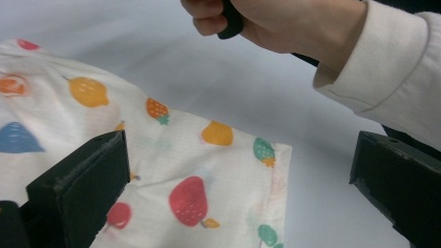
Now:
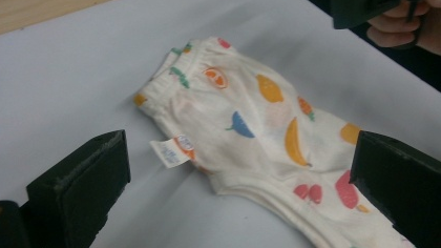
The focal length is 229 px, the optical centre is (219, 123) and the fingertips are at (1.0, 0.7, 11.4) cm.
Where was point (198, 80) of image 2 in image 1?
out of view
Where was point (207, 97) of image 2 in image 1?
out of view
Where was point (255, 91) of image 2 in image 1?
[67, 96]
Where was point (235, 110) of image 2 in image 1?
[12, 121]
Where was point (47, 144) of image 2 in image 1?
out of view
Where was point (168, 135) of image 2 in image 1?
out of view
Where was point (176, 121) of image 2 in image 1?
out of view
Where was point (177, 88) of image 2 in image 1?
out of view
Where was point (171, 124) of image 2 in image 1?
out of view
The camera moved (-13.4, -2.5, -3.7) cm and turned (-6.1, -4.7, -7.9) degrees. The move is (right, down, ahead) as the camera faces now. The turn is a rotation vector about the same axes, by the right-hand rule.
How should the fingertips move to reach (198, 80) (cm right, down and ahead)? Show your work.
Same point in image 1: out of view, so can't triangulate
Estimated depth ≈ 20.2 cm
Right of the camera = (x - centre x) × depth / focal length = (198 - 219) × 20.2 / 229 = -1.9 cm
Down from the camera = (y - centre y) × depth / focal length = (80 - 123) × 20.2 / 229 = -3.8 cm
From the fingertips = (right, down, depth) - fingertips = (-1.9, -3.8, 20.2) - (1.0, 0.7, 11.4) = (-2.9, -4.5, 8.8) cm
Would closing now pinch that exact spot? no
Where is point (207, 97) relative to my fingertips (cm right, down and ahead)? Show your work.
Same point in image 1: out of view, so can't triangulate
Estimated depth ≈ 19.1 cm
Right of the camera = (x - centre x) × depth / focal length = (207 - 219) × 19.1 / 229 = -1.0 cm
Down from the camera = (y - centre y) × depth / focal length = (97 - 123) × 19.1 / 229 = -2.2 cm
From the fingertips = (right, down, depth) - fingertips = (-1.0, -2.2, 19.1) - (1.0, 0.7, 11.4) = (-2.0, -2.9, 7.7) cm
Would closing now pinch that exact spot? no
